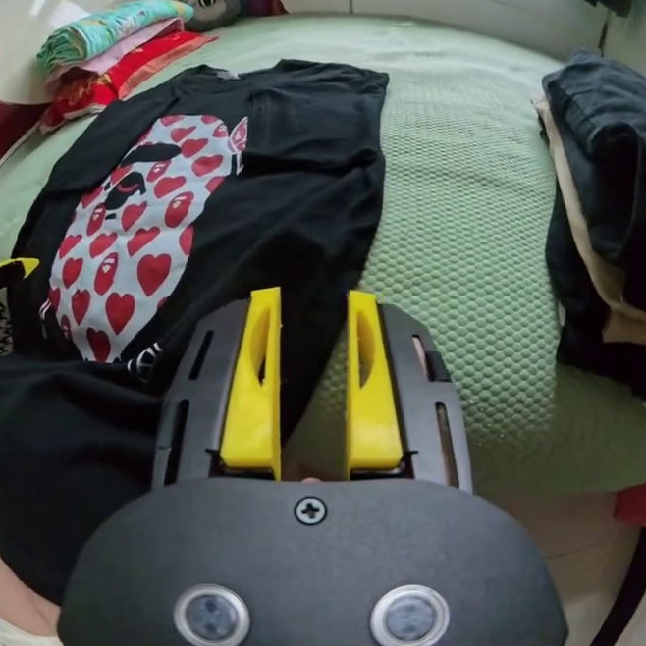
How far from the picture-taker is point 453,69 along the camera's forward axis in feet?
1.167

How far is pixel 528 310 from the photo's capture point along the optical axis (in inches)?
6.47

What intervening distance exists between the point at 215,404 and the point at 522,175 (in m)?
0.332

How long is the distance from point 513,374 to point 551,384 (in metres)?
0.032

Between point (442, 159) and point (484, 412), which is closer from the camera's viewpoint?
point (484, 412)

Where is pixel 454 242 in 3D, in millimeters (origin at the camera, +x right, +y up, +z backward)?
(103, 62, -195)

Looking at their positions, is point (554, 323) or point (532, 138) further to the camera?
point (532, 138)

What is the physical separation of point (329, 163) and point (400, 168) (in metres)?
0.070

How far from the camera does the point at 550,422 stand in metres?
0.144

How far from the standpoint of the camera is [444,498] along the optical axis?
4.9cm

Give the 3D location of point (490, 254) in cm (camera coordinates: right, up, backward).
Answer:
(13.0, 5.1, -18.6)

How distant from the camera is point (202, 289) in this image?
199 mm

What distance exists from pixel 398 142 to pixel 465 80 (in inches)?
11.67

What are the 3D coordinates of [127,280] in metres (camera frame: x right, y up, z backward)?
(-0.182, 0.037, -0.215)

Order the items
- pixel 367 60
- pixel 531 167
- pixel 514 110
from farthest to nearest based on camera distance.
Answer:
pixel 367 60 > pixel 514 110 > pixel 531 167

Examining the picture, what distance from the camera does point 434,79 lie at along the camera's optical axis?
12.88 inches

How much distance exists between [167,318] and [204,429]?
166mm

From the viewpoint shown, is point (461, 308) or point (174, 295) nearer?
point (461, 308)

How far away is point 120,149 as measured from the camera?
0.283 metres

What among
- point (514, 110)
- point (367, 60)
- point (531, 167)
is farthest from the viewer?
point (367, 60)

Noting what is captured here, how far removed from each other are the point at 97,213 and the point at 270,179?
9.14 inches

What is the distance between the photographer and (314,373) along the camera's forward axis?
175 millimetres

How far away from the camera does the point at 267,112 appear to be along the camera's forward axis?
0.947ft
